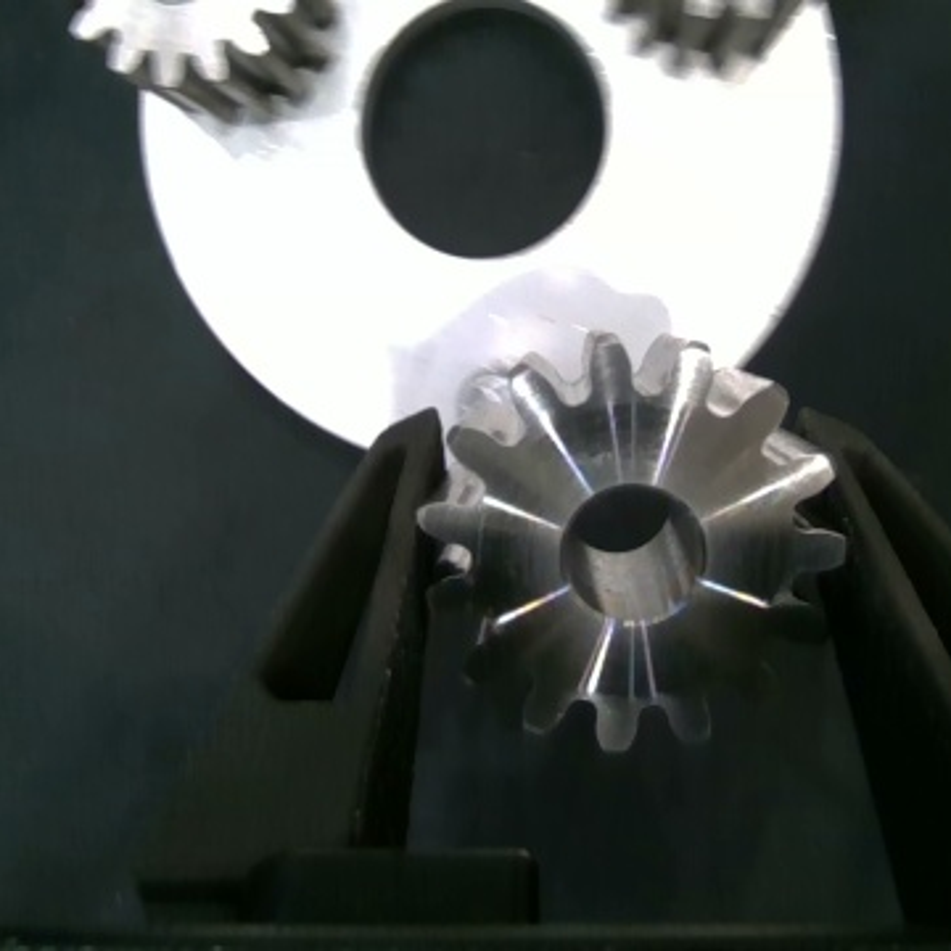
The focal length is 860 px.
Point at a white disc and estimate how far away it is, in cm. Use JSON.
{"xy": [357, 318], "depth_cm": 17.4}
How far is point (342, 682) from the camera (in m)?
0.081
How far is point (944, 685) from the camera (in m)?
0.077
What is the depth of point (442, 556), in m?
0.100
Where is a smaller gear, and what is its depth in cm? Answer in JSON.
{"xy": [223, 54], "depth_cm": 14.4}
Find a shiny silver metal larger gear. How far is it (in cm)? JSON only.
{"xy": [635, 479], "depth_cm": 9.6}
